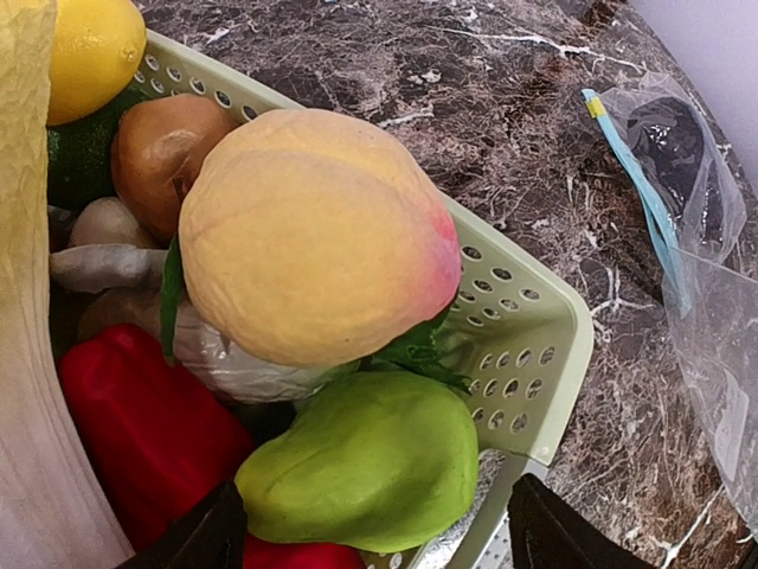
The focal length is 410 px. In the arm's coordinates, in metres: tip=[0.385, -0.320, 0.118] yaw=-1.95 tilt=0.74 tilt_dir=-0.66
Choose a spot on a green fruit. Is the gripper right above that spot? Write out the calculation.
Green fruit: pixel (372, 468)
Going straight down, the gripper lands at: (365, 490)
Offset right in the image: about 0.003 m
Offset up in the image: about 0.006 m
Image right, in the arm's axes = (cos(yaw), sin(yaw)) = (cos(-1.95), sin(-1.95)) = (-0.370, -0.929)
Image up, in the arm's axes = (-sin(yaw), cos(yaw)) = (0.929, -0.370)
Move = offset right * image right + offset up * image up = 0.003 * (-0.370, -0.929) + 0.006 * (0.929, -0.370) = (0.004, -0.005) m
New position = tip + move = (0.385, -0.320) + (0.004, -0.005) = (0.389, -0.325) m
Distance to move = sqrt(0.004^2 + (-0.005)^2) = 0.006 m
Lined up (within 0.02 m)? 0.006 < 0.02, so yes
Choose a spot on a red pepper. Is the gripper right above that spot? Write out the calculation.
Red pepper: pixel (161, 441)
Going straight down, the gripper lands at: (365, 490)
Offset right in the image: about -0.058 m
Offset up in the image: about 0.013 m
Image right, in the arm's axes = (cos(yaw), sin(yaw)) = (cos(-1.95), sin(-1.95)) = (-0.370, -0.929)
Image up, in the arm's axes = (-sin(yaw), cos(yaw)) = (0.929, -0.370)
Move = offset right * image right + offset up * image up = -0.058 * (-0.370, -0.929) + 0.013 * (0.929, -0.370) = (0.034, 0.049) m
New position = tip + move = (0.385, -0.320) + (0.034, 0.049) = (0.419, -0.271) m
Distance to move = sqrt(0.034^2 + 0.049^2) = 0.060 m
Lined up (within 0.02 m)? 0.060 >= 0.02, so no
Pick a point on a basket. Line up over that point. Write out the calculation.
Basket: pixel (519, 325)
Going straight down, the gripper lands at: (365, 490)
Offset right in the image: about 0.077 m
Offset up in the image: about 0.056 m
Image right, in the arm's axes = (cos(yaw), sin(yaw)) = (cos(-1.95), sin(-1.95)) = (-0.370, -0.929)
Image up, in the arm's axes = (-sin(yaw), cos(yaw)) = (0.929, -0.370)
Move = offset right * image right + offset up * image up = 0.077 * (-0.370, -0.929) + 0.056 * (0.929, -0.370) = (0.024, -0.092) m
New position = tip + move = (0.385, -0.320) + (0.024, -0.092) = (0.409, -0.412) m
Distance to move = sqrt(0.024^2 + (-0.092)^2) = 0.095 m
Lined up to begin with (within 0.02 m)? 0.095 >= 0.02, so no
